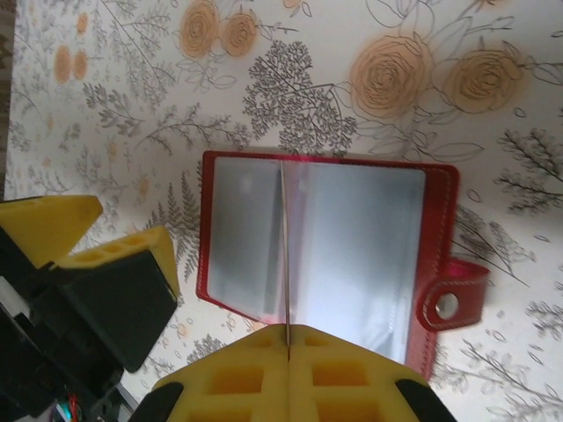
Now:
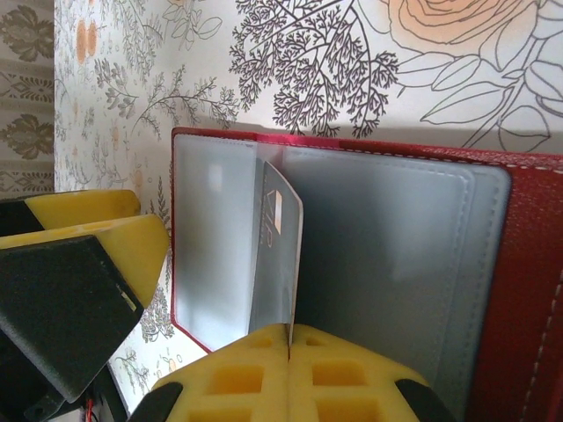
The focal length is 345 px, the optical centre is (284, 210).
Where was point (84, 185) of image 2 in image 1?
[61, 193]
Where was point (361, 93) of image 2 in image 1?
[337, 136]
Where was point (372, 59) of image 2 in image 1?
[342, 119]
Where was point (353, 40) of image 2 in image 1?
[331, 107]
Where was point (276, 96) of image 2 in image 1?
[281, 132]
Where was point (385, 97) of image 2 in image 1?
[350, 139]
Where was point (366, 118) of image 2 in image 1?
[340, 149]
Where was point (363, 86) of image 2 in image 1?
[338, 132]
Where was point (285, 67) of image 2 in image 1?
[287, 116]
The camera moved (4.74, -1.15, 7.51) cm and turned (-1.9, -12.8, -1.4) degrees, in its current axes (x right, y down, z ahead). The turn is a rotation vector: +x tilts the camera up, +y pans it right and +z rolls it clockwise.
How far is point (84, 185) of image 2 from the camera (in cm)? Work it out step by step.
Same point in image 1: (61, 193)
Lens distortion: small
Without the rotation = (61, 193) rotated by (1.9, 12.8, 1.4) degrees = (158, 180)
Disparity in x = 158 - 84 = 74 px
Pixels from centre = 158 - 284 = -126 px
Depth = (focal length * move right - pixels from centre * move ahead) / disparity = (345 * 4.74 - (-126) * 7.51) / 74 = (1635.3 - (-946.26)) / 74 = 2581.56 / 74 = 34.9 cm
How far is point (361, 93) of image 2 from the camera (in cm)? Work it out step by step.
Same point in image 1: (337, 136)
Lens distortion: small
Without the rotation = (337, 136) rotated by (1.9, 12.8, 1.4) degrees = (423, 121)
Disparity in x = 423 - 361 = 62 px
Pixels from centre = 423 - 284 = 139 px
Depth = (focal length * move right - pixels from centre * move ahead) / disparity = (345 * 4.74 - 139 * 7.51) / 62 = (1635.3 - 1043.89) / 62 = 591.41 / 62 = 9.5 cm
